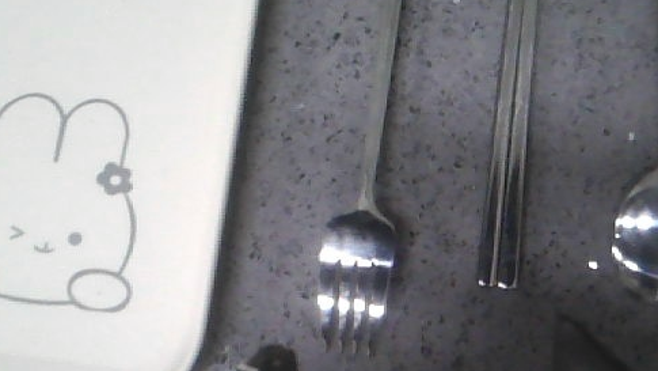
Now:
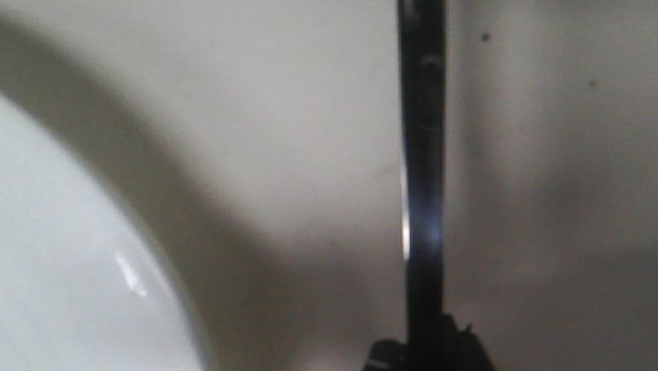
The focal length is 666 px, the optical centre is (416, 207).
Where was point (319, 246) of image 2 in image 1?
out of view
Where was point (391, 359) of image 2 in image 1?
on the gripper
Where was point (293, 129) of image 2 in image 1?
out of view
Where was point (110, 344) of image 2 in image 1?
out of view
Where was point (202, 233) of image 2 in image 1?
out of view
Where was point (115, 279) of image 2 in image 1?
out of view
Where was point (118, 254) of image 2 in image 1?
out of view
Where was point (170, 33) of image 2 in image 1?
out of view
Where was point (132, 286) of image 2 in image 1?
out of view
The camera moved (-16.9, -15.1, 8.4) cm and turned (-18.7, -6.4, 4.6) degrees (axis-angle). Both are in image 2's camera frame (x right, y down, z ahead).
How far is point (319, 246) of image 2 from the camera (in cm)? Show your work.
In image 1: out of view, so can't triangulate
Depth by eye ≈ 13.7 cm
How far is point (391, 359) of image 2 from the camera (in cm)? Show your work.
In image 1: it moves with the camera, so can't triangulate
Depth by eye ≈ 10.3 cm
